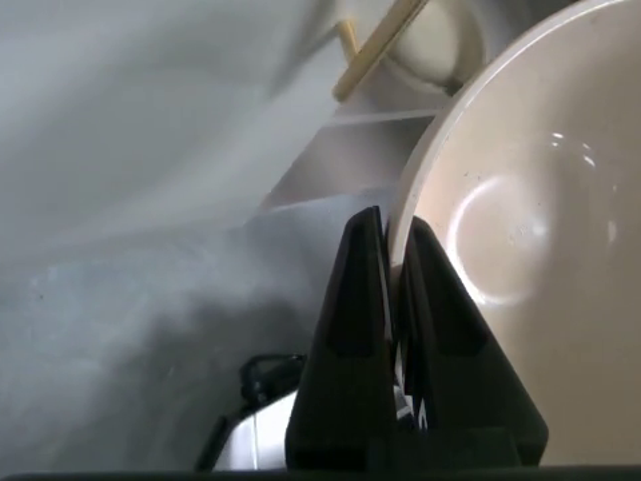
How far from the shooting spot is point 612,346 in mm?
151

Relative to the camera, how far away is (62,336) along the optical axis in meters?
0.673

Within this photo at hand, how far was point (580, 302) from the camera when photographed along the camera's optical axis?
158 mm

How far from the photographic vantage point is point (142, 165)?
331 millimetres

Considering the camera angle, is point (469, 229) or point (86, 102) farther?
point (86, 102)

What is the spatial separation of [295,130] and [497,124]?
0.793 feet

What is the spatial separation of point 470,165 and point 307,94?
18.1cm

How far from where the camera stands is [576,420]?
14.5 cm

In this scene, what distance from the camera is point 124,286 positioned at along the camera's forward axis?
0.710 meters

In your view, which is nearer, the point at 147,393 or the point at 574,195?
the point at 574,195

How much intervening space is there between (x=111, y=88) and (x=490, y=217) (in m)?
0.189

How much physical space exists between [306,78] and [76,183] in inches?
7.21

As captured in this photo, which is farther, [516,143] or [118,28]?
[118,28]

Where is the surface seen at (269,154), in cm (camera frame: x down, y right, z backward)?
(-7.7, -4.4, -39.6)

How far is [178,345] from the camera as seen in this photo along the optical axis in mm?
733

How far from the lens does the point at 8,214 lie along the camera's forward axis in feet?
1.133

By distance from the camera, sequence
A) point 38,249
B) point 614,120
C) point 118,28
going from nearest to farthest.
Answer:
1. point 614,120
2. point 118,28
3. point 38,249

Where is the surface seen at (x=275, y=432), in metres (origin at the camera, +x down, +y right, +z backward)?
(0.233, -0.053, -0.533)

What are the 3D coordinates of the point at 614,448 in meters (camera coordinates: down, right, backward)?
(0.070, 0.100, -0.138)

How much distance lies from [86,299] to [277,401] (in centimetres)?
35.3

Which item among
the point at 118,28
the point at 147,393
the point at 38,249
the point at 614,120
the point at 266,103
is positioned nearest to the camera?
the point at 614,120

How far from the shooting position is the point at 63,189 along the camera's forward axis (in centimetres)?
32.7
